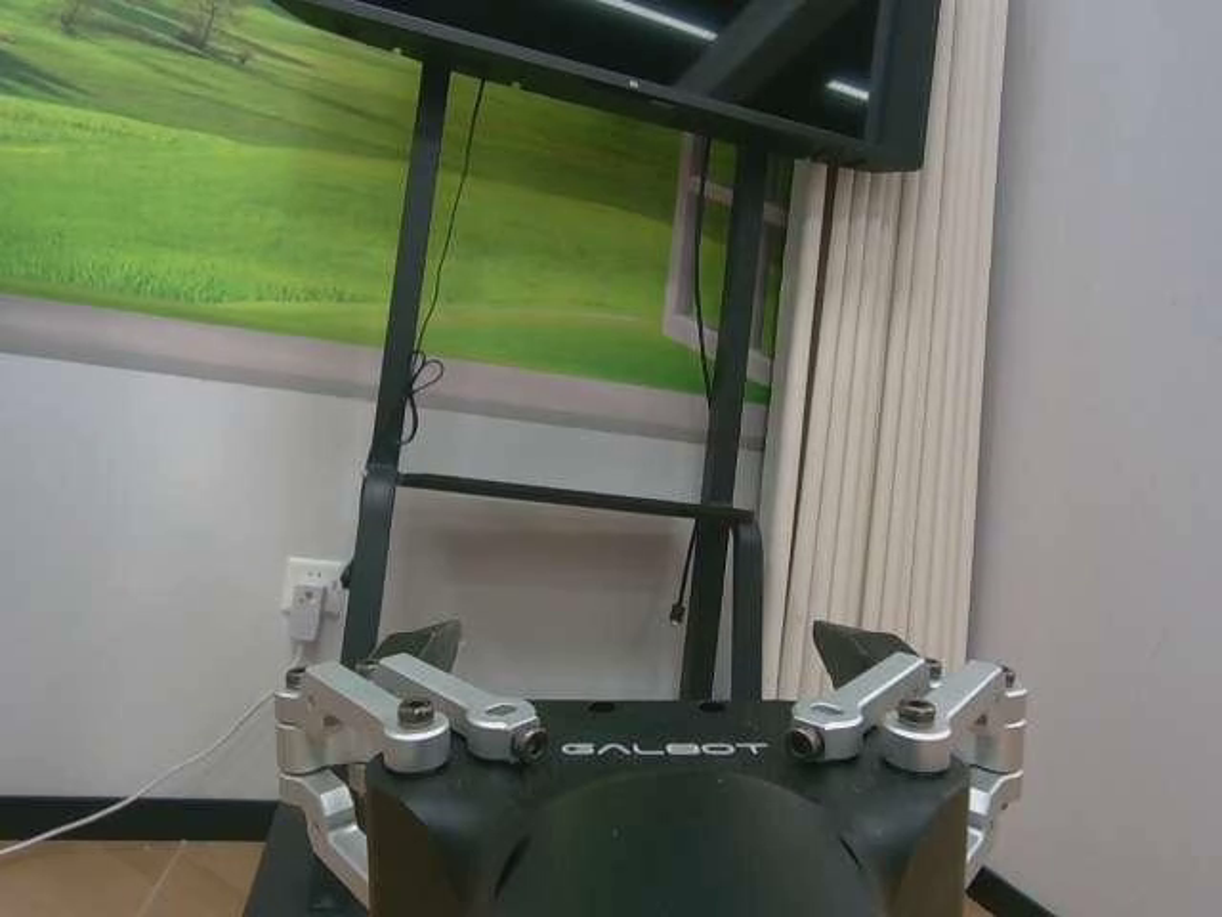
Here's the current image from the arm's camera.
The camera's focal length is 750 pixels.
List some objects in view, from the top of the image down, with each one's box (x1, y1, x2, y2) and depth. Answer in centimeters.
black flat screen TV: [277, 0, 939, 170]; 111.1 cm
beige curtain: [762, 0, 1008, 697]; 122.7 cm
green landscape mural: [0, 0, 701, 394]; 113.4 cm
black metal TV stand: [246, 59, 768, 917]; 88.3 cm
black power cord: [401, 78, 487, 445]; 120.2 cm
white wall socket: [279, 556, 346, 615]; 114.6 cm
white power adapter: [286, 585, 328, 644]; 112.4 cm

